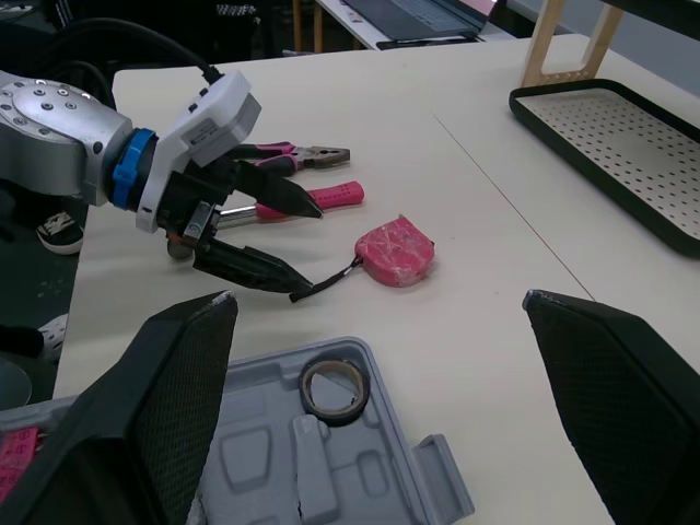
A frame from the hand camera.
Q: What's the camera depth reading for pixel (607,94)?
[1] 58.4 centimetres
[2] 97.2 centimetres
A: [1]
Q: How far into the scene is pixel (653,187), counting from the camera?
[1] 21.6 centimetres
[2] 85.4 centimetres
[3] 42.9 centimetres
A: [3]
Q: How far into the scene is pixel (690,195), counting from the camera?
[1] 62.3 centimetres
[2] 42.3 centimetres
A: [2]
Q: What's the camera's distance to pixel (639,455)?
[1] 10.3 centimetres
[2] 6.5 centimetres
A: [2]
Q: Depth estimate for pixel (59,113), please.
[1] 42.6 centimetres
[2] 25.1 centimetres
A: [2]
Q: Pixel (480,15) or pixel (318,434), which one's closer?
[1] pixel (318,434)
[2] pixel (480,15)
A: [1]
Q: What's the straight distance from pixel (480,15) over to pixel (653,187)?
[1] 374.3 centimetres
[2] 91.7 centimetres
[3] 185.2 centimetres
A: [2]
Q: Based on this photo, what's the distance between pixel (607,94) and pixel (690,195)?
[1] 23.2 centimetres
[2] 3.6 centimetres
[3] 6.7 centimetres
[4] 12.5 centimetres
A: [1]
